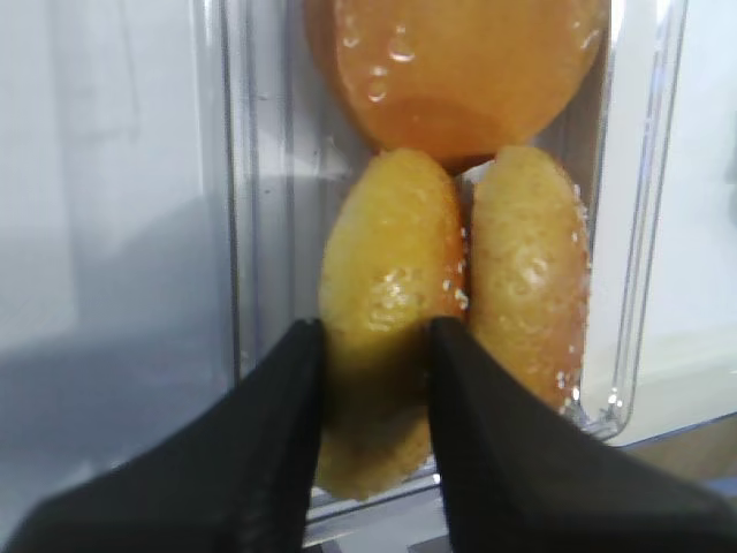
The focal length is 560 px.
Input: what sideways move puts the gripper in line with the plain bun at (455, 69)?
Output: I'd say 2.4 cm right.
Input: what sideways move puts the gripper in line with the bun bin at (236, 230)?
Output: I'd say 4.2 cm left.
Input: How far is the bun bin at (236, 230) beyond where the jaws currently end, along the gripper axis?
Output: 6.4 cm from the fingertips.
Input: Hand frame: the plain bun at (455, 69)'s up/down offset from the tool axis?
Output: That's 5.9 cm up, gripper frame.
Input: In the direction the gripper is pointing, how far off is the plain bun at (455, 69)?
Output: Roughly 6.7 cm.
